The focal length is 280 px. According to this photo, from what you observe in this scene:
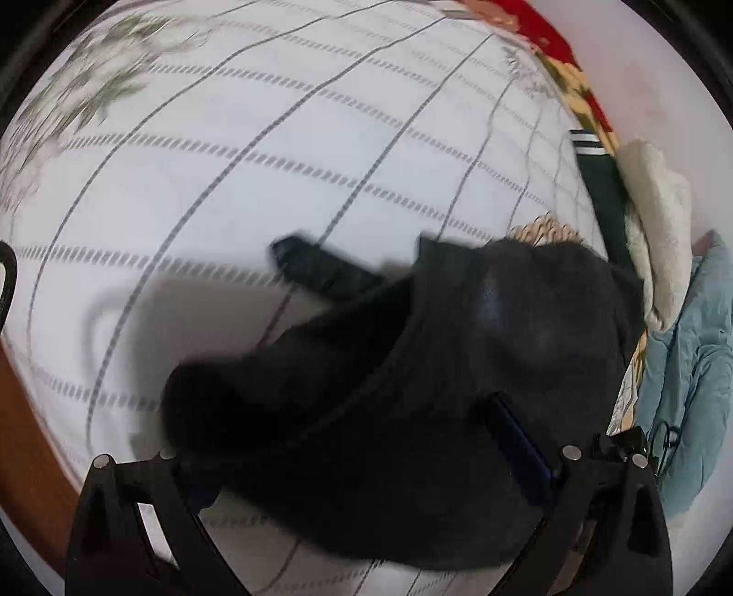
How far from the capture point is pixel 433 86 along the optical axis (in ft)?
0.485

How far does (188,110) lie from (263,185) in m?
0.061

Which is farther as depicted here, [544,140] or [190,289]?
[544,140]

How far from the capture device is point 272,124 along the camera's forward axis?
0.108m

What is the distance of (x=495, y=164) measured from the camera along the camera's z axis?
170 millimetres

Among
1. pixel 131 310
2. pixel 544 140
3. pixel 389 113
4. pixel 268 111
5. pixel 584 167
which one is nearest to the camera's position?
pixel 131 310

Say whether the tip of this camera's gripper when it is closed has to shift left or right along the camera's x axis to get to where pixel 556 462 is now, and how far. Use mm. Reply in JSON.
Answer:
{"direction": "right", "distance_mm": 57}

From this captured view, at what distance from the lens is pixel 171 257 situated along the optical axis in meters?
0.093

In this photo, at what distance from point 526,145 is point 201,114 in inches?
9.76

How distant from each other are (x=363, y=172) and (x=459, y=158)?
73 mm

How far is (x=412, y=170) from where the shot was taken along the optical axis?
14.2 centimetres

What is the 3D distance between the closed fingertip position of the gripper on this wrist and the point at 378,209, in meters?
0.087

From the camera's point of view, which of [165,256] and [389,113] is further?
[389,113]

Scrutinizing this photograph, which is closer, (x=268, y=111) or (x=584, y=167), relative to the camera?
(x=268, y=111)

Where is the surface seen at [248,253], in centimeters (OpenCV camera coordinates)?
(-5.0, -2.5, 10.9)

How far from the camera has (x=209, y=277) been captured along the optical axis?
102 mm

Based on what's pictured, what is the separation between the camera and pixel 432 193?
0.147 m

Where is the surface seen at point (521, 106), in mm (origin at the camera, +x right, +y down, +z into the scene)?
(151, -201, 184)

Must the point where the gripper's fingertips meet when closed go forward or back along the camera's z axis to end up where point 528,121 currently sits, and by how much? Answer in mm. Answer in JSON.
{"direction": "forward", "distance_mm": 58}

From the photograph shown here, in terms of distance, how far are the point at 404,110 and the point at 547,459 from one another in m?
0.188

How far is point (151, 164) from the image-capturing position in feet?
0.271

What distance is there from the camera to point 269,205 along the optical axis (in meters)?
0.111

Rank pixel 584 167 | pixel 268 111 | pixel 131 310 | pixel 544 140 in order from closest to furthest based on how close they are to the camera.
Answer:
pixel 131 310 < pixel 268 111 < pixel 544 140 < pixel 584 167

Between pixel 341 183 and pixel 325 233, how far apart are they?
2.8 centimetres

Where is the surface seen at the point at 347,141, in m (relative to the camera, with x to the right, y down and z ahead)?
(-0.010, -0.089, 0.125)

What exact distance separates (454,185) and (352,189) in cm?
6.8

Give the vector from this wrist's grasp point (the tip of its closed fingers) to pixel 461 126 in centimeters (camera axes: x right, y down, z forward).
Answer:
(6.8, -16.7, 2.7)
